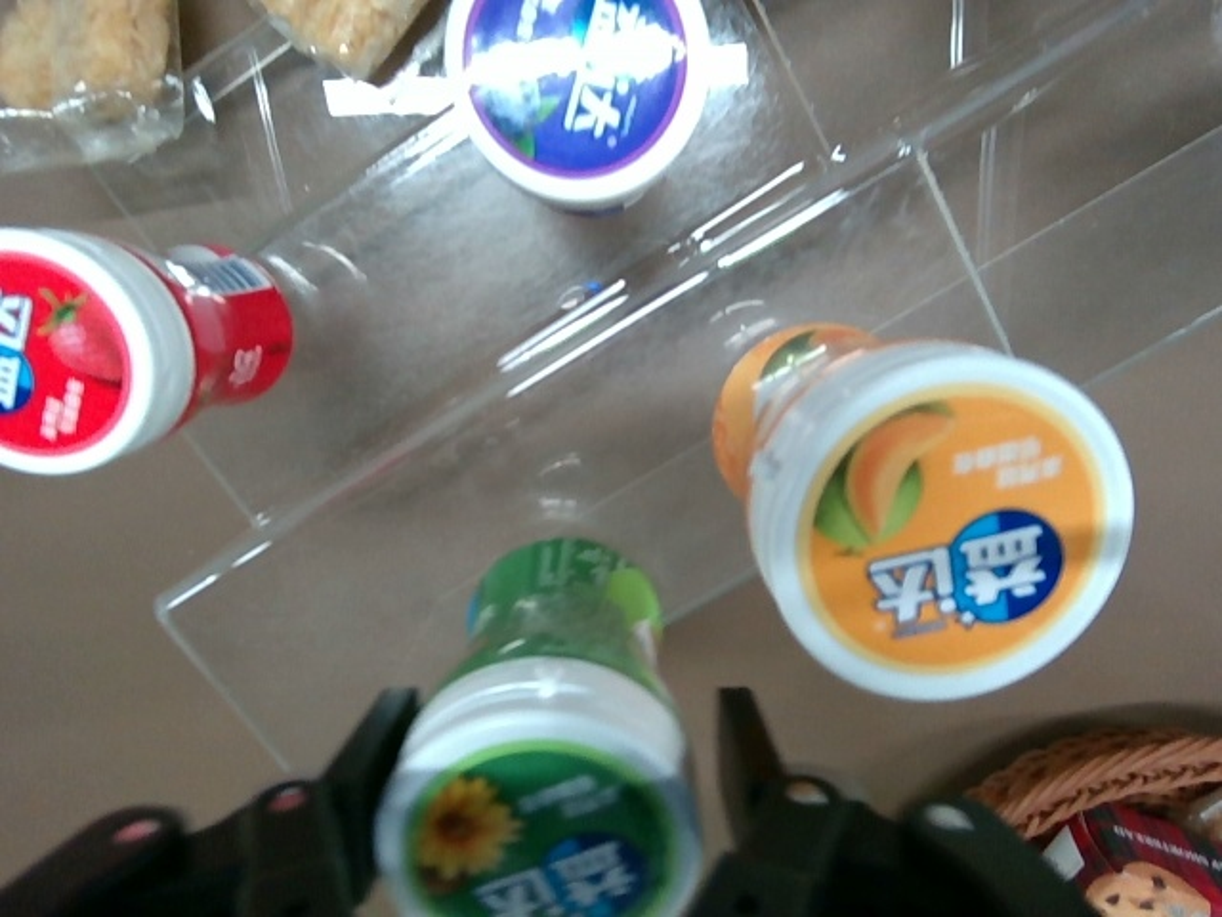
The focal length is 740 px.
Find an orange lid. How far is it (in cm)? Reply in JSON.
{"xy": [934, 514], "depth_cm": 10.6}
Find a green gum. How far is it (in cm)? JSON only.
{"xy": [539, 791], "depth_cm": 11.5}
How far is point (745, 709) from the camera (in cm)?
13.1
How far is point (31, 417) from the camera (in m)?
0.16
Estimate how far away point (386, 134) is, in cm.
30.8
